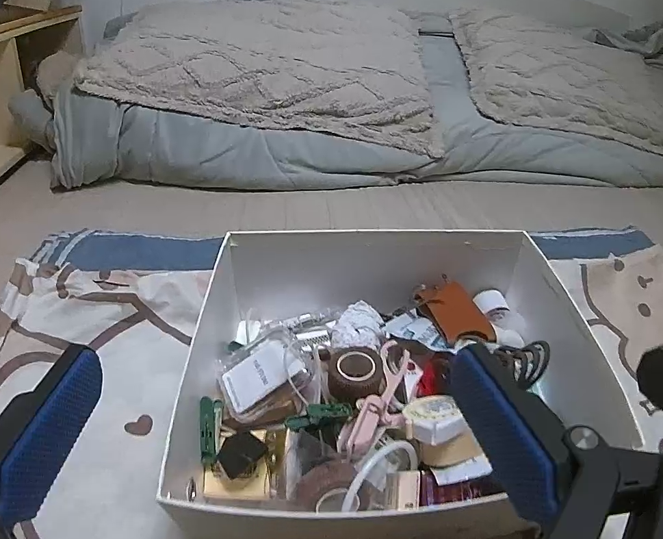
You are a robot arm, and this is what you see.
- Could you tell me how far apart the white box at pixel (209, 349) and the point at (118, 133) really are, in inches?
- around 19.1 inches
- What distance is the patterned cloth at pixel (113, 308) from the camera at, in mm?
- around 401 millimeters
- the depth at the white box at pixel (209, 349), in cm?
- around 31.5 centimeters
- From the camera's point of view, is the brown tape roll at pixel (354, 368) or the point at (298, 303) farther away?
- the point at (298, 303)
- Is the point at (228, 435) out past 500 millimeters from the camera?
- nope
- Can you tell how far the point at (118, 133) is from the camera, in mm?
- around 610 millimeters
